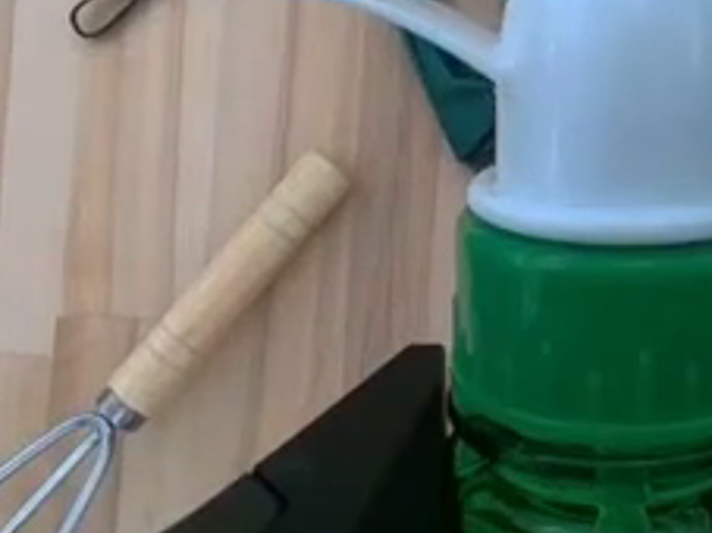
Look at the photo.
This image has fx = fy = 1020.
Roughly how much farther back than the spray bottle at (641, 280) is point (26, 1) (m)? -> 0.27 m
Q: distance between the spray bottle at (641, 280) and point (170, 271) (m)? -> 0.26 m
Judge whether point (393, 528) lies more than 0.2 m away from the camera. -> No
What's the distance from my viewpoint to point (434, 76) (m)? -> 0.31 m
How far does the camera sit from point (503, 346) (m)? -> 0.09 m
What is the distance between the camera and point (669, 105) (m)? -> 0.08 m
